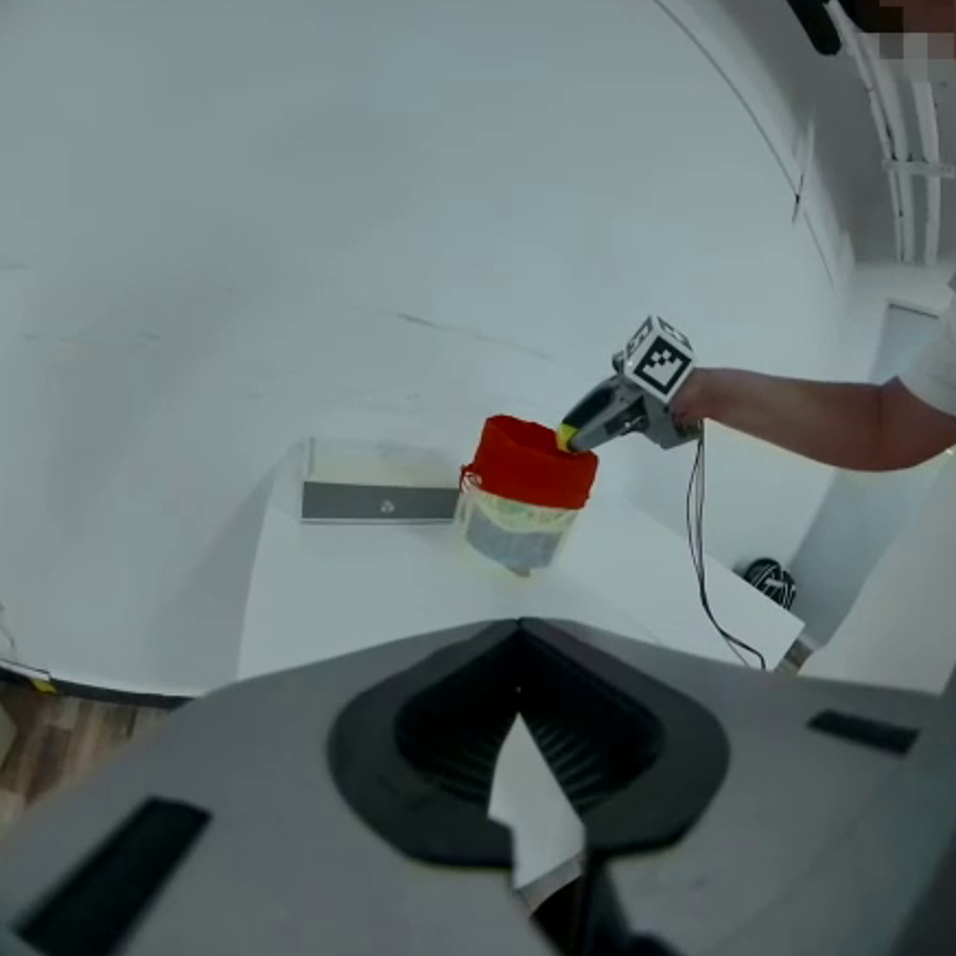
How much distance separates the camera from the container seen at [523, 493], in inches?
about 16.5 inches
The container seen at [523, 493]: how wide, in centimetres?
about 16.7 centimetres
